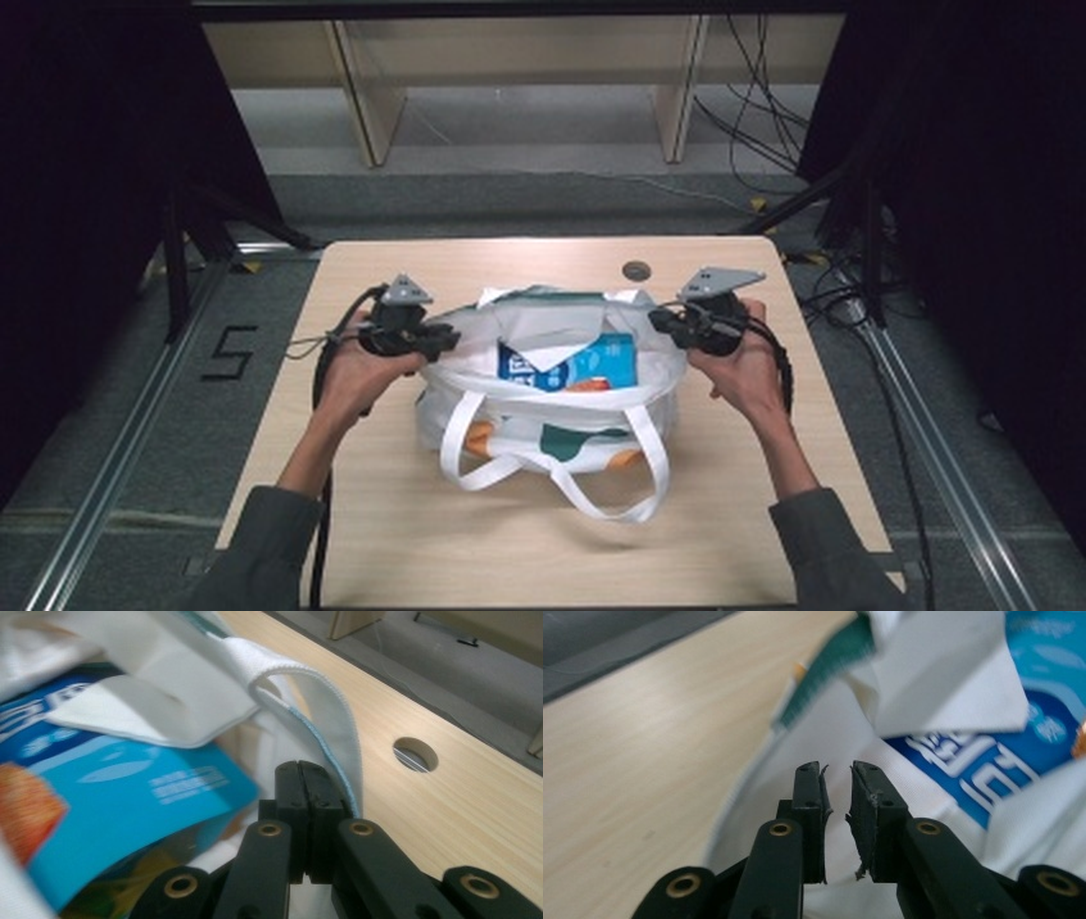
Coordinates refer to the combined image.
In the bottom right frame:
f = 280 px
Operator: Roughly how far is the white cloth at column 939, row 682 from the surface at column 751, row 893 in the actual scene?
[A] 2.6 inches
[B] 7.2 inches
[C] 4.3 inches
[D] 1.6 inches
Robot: B
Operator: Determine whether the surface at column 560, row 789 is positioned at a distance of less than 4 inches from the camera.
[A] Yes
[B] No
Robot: B
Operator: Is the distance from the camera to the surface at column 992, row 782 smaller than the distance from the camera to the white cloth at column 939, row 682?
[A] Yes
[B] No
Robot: A
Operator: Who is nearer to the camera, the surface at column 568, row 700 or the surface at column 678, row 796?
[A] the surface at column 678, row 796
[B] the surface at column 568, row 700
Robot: A
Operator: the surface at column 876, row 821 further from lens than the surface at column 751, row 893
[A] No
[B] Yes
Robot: B
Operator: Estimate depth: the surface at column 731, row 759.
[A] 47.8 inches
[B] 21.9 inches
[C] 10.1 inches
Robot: C
